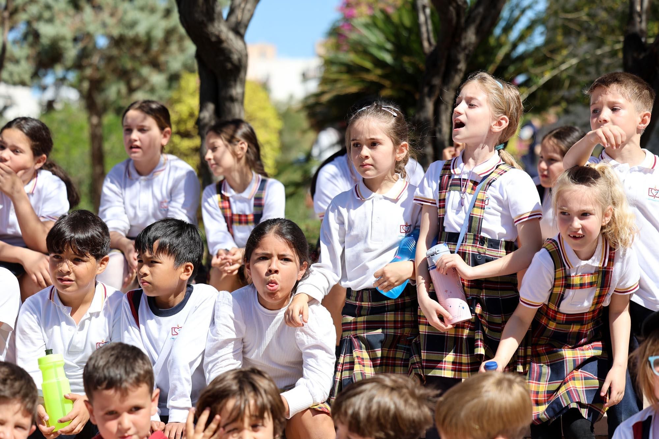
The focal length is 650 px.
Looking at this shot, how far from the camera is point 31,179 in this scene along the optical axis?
3.96m

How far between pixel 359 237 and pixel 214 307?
2.49 feet

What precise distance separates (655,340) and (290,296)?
5.00ft

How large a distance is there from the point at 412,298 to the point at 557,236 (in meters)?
0.75

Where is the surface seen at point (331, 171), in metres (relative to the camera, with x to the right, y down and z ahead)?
(0.02, -0.29, 3.99)

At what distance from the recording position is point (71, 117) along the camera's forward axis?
679 inches

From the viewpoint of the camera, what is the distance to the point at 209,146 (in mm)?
4133

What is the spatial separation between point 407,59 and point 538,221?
5061mm

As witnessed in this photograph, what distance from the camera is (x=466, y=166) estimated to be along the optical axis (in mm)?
3010

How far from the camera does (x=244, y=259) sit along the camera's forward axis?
3088 millimetres

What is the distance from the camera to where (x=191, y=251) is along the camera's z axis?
10.4 feet

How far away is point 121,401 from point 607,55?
22.8 ft

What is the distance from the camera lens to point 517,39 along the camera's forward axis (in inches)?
310

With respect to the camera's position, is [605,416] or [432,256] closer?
[432,256]

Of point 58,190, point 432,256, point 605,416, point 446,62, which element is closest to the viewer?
point 432,256

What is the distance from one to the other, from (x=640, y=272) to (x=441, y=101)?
8.34ft

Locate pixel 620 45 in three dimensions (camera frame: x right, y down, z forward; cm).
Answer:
(315, -189, 710)

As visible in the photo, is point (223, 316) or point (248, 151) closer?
point (223, 316)

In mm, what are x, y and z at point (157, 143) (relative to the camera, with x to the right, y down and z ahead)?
(-1121, -498, 4281)

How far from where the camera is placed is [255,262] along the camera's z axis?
2.93 metres

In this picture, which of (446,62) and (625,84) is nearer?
(625,84)

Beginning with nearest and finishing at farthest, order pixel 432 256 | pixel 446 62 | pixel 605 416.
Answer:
pixel 432 256 < pixel 605 416 < pixel 446 62

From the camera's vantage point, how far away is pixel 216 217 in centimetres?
408
